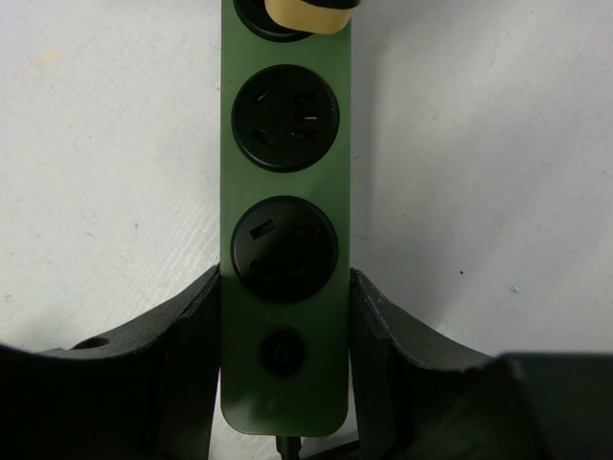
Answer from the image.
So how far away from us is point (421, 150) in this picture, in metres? About 0.149 metres.
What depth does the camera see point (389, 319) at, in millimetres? About 93 millimetres.
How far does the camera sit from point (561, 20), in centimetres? About 13.9 centimetres.
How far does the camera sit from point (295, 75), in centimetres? About 12.6 centimetres.
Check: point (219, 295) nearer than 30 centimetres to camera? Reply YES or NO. YES.
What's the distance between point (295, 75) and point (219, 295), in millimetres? About 78 millimetres.
